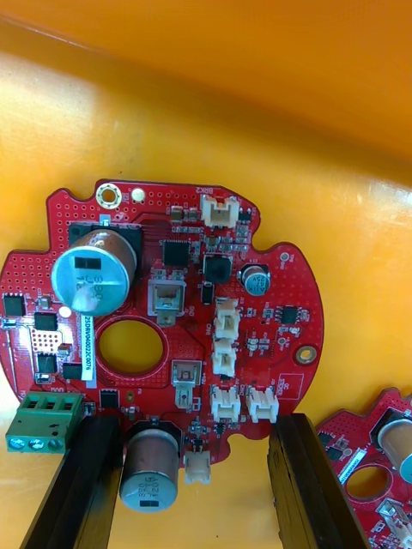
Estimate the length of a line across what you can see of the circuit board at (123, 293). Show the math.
True span: about 8.9 cm
Endpoints: (18, 250), (314, 373)
Span in the image = sqrt((314 - 18)^2 + (373 - 250)^2) = 321 px
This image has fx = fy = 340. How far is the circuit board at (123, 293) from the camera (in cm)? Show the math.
Distance from the camera = focal length * true span / span in the image = 340 * 8.9 / 321 = 9.4 cm
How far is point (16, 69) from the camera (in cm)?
7.3
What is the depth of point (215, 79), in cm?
8.0
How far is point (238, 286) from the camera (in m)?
0.09
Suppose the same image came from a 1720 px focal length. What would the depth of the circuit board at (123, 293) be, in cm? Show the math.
Distance from the camera = focal length * true span / span in the image = 1720 * 8.9 / 321 = 47.7 cm
